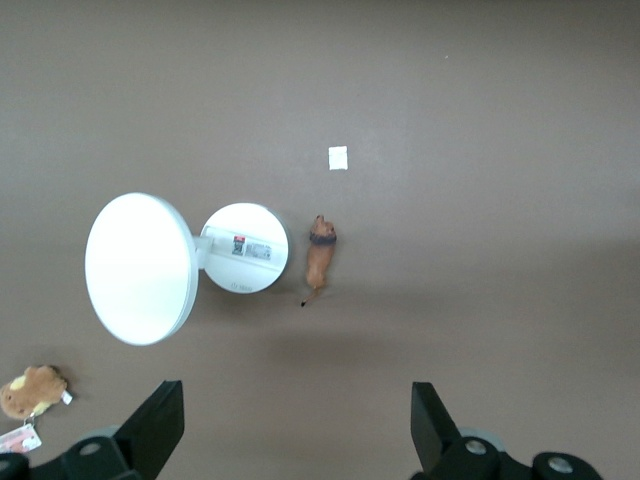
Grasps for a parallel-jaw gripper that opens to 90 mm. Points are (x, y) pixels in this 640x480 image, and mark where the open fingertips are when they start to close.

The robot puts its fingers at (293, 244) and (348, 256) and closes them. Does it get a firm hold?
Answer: Yes

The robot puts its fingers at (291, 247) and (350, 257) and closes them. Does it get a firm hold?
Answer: Yes

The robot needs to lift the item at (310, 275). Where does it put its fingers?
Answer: [[300, 249], [341, 254]]

